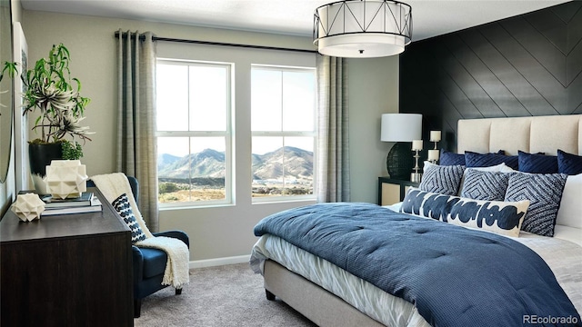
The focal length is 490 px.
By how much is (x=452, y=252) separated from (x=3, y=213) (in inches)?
86.6

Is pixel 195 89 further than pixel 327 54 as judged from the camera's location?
Yes

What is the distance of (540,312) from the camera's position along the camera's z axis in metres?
2.37

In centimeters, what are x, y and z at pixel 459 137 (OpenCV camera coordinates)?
(173, -27, 503)

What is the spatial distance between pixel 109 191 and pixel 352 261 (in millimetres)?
2308

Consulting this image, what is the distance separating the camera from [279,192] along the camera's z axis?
18.3ft

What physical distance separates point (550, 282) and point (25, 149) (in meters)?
3.69

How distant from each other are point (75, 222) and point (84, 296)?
0.37m

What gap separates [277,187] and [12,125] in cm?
318

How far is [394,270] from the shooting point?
8.18ft

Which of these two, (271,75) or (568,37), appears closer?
(568,37)

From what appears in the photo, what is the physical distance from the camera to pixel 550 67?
423cm

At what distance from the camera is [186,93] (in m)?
5.10

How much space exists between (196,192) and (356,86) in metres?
2.22

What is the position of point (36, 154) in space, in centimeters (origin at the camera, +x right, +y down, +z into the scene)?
(-138, -5, 267)

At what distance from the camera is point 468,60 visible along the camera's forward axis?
5043 millimetres

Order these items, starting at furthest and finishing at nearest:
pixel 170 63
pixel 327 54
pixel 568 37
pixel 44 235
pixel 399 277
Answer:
pixel 170 63 → pixel 568 37 → pixel 327 54 → pixel 399 277 → pixel 44 235

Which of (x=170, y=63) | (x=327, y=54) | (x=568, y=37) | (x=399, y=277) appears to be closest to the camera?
(x=399, y=277)

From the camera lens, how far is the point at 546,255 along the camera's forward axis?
9.20ft

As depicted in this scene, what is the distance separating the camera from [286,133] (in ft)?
18.2

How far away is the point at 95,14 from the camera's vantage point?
4559 mm

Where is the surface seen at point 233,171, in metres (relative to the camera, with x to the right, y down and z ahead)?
(-0.62, 0.08, 5.23)
